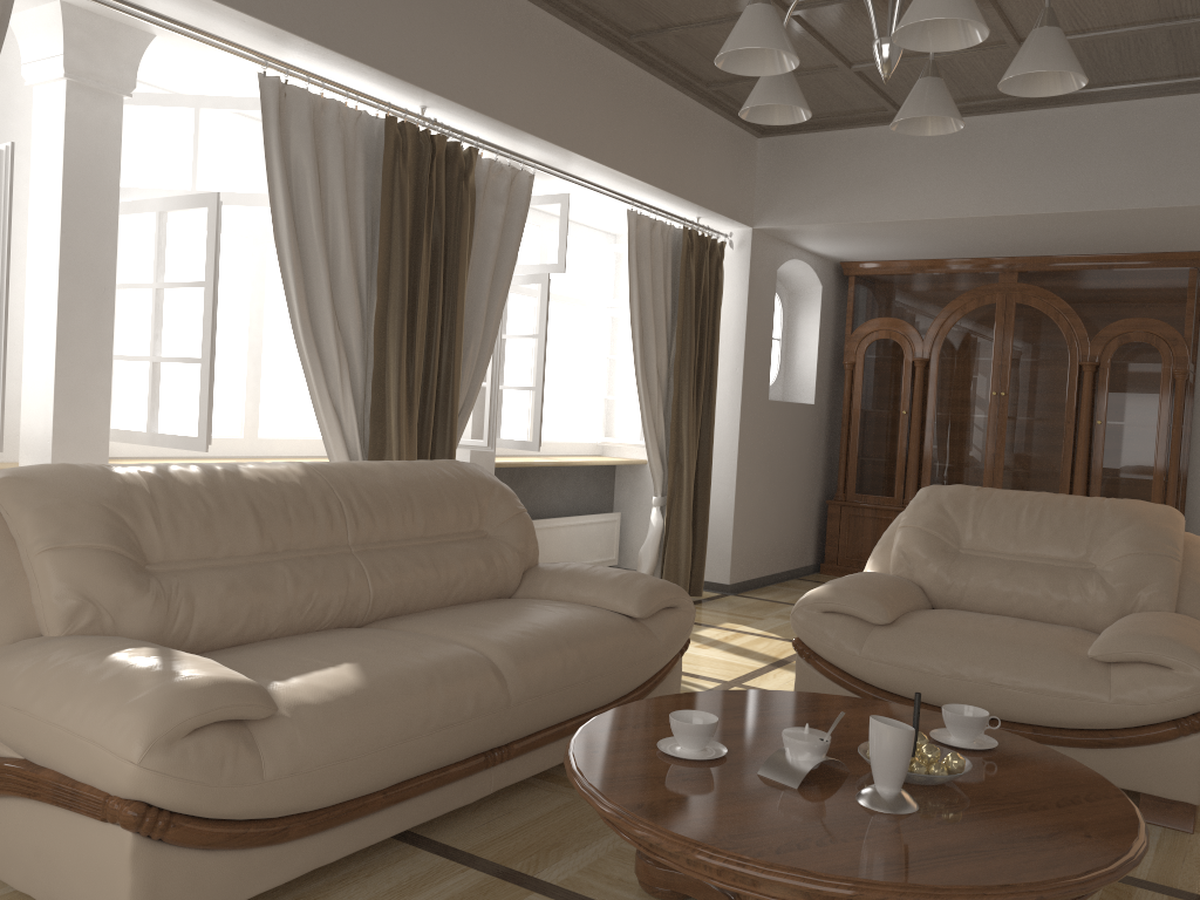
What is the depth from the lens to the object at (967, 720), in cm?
239.7
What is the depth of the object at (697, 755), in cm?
221.9
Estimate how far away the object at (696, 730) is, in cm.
222.3
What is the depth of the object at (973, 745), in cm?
240.2
